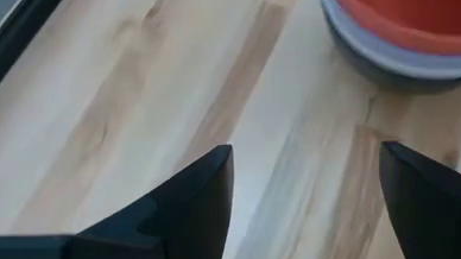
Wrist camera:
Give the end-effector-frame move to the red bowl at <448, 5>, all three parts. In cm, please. Right by 12.8 cm, then up by 1.8 cm, then forward by 20.5 cm.
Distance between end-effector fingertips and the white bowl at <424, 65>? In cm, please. 16.1 cm.
